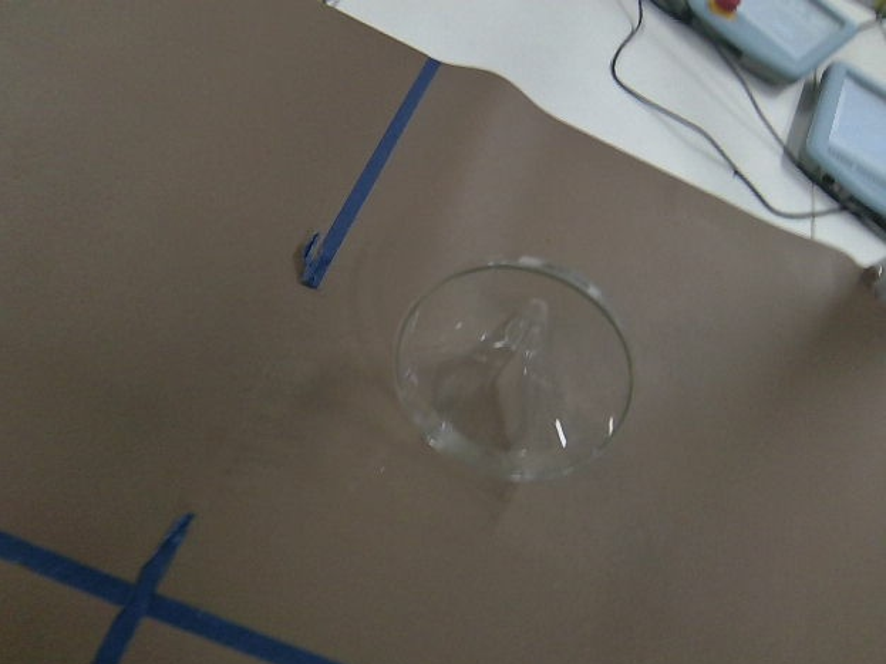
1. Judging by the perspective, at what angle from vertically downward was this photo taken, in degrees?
~26°
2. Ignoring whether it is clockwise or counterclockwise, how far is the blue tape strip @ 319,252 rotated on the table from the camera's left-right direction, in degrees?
~68°
